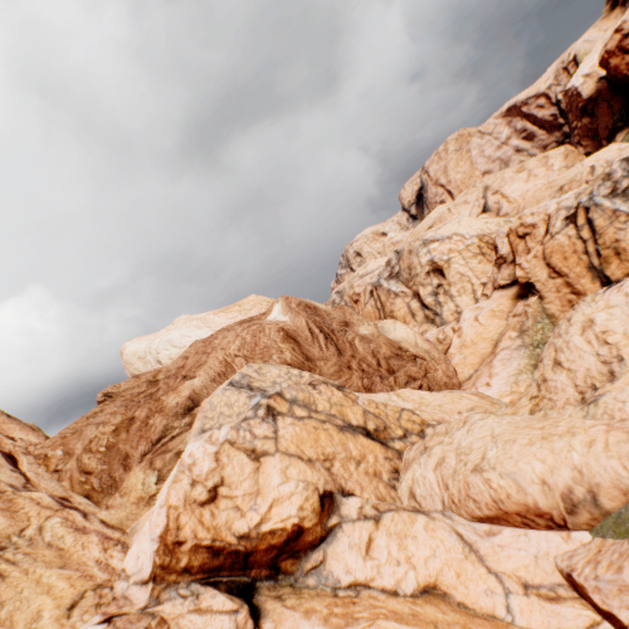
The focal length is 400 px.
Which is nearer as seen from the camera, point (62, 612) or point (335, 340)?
point (62, 612)

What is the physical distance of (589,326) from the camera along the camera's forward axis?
11051mm

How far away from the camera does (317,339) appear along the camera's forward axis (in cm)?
2076

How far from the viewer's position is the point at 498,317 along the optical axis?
31.0 m

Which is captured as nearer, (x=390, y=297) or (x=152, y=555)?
(x=152, y=555)

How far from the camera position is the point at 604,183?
2457cm

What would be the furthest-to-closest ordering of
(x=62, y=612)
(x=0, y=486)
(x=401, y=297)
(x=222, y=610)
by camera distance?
(x=401, y=297) > (x=0, y=486) > (x=62, y=612) > (x=222, y=610)

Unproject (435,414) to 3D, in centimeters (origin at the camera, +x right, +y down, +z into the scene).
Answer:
(591, 490, 1910)

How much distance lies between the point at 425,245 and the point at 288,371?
1372 inches

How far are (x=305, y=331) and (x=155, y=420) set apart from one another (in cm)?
816

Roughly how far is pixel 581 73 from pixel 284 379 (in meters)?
75.2

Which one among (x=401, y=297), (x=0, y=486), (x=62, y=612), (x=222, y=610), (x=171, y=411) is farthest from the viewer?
(x=401, y=297)

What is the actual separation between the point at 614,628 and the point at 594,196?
24.5 meters

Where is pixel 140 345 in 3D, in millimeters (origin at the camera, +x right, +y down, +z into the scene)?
(-15357, 2847, 35859)

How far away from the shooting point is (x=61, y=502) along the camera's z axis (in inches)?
549

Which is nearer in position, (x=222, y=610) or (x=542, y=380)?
(x=222, y=610)

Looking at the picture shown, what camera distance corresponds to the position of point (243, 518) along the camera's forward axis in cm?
1007

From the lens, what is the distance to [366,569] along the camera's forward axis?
938 cm

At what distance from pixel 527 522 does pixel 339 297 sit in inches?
2261

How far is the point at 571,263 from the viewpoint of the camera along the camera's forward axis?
25223 millimetres

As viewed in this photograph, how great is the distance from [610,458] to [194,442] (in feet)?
37.0

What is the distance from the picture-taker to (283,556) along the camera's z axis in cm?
1021

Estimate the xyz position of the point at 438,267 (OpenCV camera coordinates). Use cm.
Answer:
(1386, -511, 4507)
